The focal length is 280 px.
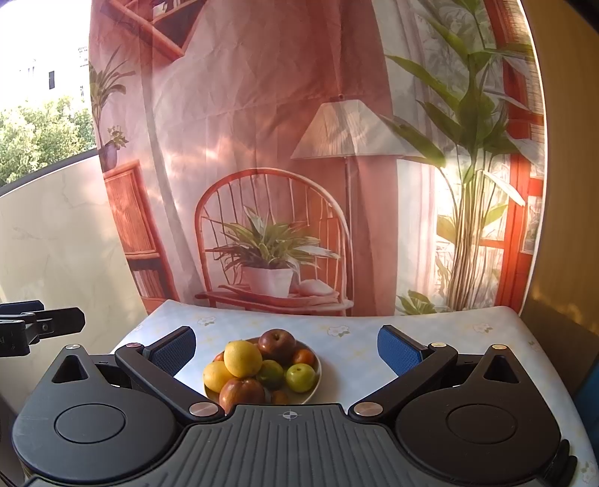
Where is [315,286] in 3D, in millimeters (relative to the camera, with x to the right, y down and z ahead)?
(72, 61, 684)

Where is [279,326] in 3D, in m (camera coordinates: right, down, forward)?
(-0.015, 0.138, 0.583)

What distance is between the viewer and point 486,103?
0.396m

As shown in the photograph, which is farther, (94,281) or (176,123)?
(94,281)

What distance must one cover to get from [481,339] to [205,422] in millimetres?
547

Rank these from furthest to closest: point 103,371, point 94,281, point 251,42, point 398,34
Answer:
point 94,281
point 251,42
point 398,34
point 103,371

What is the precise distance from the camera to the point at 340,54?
0.435m

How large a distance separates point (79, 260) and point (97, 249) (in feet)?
0.295

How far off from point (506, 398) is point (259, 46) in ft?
2.150

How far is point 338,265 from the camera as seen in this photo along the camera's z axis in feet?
2.123

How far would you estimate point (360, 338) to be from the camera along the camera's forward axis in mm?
505

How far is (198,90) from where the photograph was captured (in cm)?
54.0

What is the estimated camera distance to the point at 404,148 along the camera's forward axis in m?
0.497

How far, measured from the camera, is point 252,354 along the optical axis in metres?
0.391

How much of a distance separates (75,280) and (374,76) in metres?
1.175

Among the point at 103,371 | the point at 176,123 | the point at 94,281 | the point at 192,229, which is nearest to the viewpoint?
the point at 103,371

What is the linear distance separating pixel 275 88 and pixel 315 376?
1.793ft

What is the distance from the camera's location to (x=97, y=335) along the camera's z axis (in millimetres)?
961

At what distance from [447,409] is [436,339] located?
1.595 feet

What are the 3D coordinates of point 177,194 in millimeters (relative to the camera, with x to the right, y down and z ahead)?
(-283, -173, 675)

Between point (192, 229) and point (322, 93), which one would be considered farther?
point (192, 229)

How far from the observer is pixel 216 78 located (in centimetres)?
51.9

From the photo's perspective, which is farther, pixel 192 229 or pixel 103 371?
pixel 192 229
